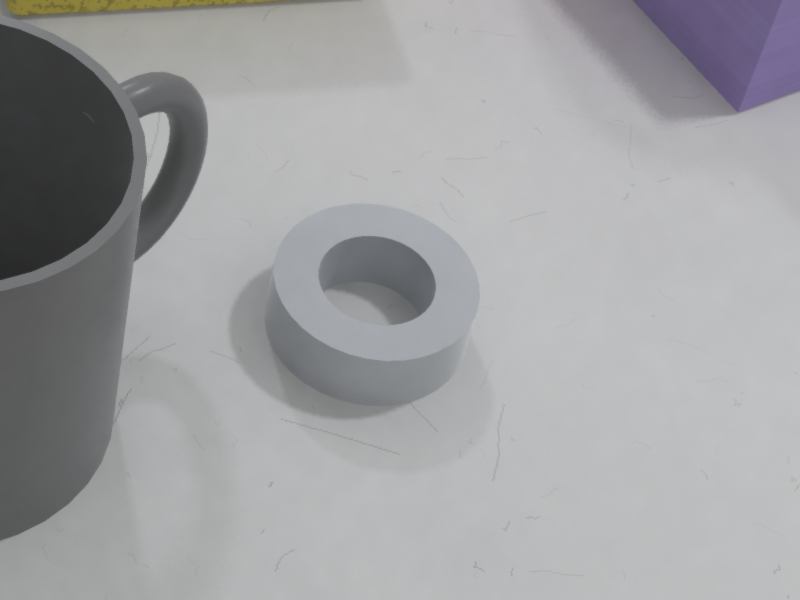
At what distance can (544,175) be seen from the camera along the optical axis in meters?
0.677

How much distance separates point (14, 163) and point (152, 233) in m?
0.042

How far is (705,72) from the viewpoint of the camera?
716 mm

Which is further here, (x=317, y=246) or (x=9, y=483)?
(x=317, y=246)

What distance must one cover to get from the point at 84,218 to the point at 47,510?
0.073 meters

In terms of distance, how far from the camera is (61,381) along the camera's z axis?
20.69 inches

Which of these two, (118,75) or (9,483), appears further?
(118,75)

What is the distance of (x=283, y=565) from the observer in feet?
1.866

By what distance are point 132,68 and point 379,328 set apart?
131 mm

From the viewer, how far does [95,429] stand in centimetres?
55.9

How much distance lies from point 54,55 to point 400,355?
12.2cm

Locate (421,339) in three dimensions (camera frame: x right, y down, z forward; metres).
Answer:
(0.006, 0.010, 0.600)

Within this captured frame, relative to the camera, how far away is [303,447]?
0.594 meters

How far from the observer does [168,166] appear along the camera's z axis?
23.19 inches

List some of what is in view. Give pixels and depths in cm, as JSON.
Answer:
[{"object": "mug", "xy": [83, 294], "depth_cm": 50.8}]

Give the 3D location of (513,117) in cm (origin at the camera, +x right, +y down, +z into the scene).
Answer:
(3.4, -5.5, 69.1)

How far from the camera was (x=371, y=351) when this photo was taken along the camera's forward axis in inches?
23.42
